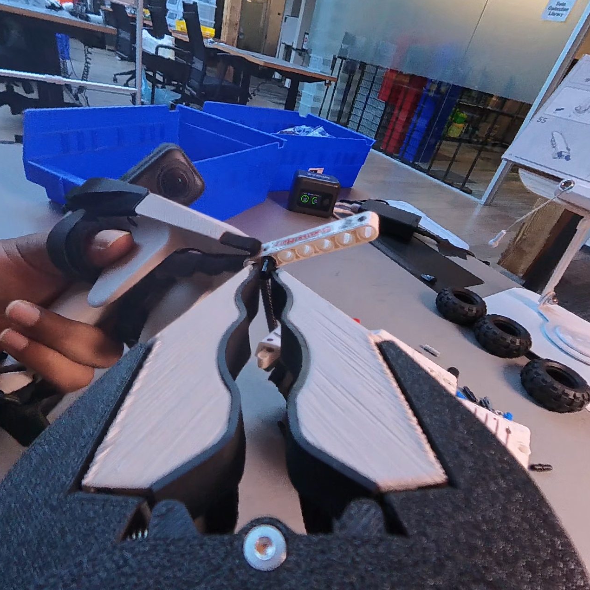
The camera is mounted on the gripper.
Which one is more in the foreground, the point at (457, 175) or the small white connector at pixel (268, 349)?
the small white connector at pixel (268, 349)

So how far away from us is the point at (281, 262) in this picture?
5.9 inches

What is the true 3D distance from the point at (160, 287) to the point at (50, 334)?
2.3 inches

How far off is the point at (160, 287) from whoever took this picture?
7.9 inches

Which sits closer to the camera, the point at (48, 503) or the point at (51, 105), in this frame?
the point at (48, 503)

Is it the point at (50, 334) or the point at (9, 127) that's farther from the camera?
the point at (9, 127)

